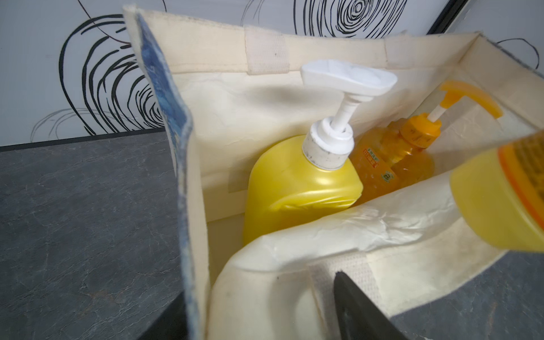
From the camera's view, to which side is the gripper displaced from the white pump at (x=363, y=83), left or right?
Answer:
Left
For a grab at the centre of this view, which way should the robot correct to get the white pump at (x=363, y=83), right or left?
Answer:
Right
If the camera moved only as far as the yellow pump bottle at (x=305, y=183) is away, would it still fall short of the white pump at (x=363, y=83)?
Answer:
No
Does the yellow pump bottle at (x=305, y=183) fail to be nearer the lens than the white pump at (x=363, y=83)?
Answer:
Yes
